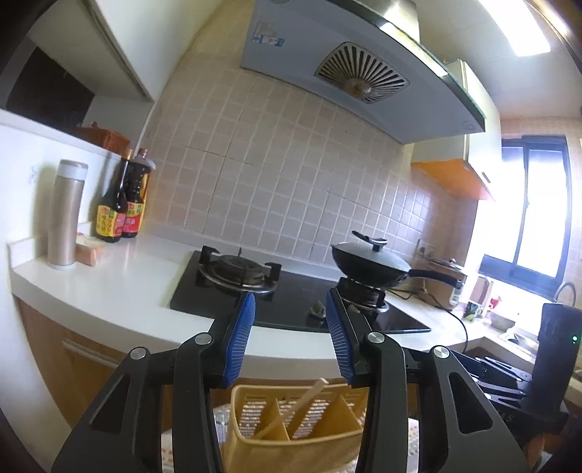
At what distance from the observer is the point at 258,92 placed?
2.467 ft

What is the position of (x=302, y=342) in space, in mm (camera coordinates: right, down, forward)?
(21, 178, 367)

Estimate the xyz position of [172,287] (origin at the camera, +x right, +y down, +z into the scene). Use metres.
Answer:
(-0.240, 0.095, 0.402)

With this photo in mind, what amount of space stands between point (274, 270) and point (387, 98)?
81.0cm

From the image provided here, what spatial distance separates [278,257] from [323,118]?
0.621 meters

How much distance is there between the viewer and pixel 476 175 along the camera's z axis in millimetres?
774

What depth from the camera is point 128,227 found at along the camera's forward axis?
1.858 feet

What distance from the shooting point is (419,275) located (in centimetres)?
54.3

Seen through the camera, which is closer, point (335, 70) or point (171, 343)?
point (171, 343)

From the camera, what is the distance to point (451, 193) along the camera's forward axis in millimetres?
1182

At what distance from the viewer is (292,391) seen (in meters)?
0.202

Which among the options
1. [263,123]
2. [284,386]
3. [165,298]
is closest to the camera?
[284,386]

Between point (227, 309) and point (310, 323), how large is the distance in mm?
175

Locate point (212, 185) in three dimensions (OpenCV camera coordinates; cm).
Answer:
(-29.2, -21.0, 78.2)

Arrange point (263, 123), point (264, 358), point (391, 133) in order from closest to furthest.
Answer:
point (264, 358) → point (263, 123) → point (391, 133)

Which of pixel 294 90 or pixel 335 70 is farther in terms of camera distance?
pixel 294 90

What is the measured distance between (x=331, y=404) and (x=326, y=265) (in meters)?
0.774

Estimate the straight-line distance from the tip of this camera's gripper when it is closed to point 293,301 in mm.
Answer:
436

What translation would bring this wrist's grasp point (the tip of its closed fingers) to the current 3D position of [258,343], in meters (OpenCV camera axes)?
(-0.051, 0.127, 0.195)

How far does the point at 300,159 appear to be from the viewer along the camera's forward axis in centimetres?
86.2

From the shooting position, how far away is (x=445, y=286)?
3.058 ft

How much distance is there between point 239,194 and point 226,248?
0.211m

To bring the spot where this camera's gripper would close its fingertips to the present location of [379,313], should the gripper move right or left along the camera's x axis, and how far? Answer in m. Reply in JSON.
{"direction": "right", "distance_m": 0.278}

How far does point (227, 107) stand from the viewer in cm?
73.3

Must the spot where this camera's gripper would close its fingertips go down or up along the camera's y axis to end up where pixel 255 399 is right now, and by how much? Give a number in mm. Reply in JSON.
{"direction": "down", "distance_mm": 132}

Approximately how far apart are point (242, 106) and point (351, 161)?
525mm

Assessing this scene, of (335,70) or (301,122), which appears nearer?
(335,70)
